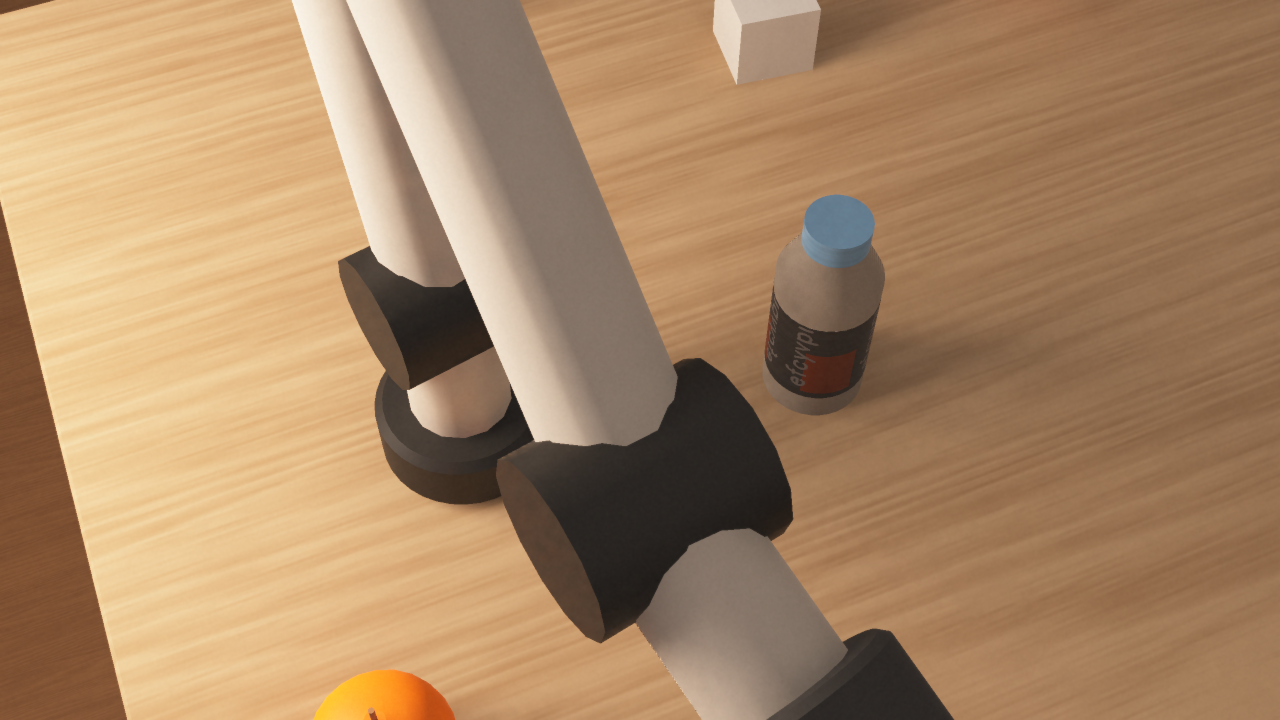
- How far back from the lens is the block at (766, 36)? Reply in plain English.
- The depth of the block at (766, 36) is 32.7 inches.
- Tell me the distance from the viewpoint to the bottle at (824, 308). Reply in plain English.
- Seen from the camera, the bottle at (824, 308) lies at a depth of 26.1 inches.
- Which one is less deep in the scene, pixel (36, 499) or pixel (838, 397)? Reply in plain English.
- Depth-wise, of pixel (36, 499) and pixel (838, 397), the nearer is pixel (838, 397).
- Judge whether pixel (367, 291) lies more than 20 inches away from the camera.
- Yes
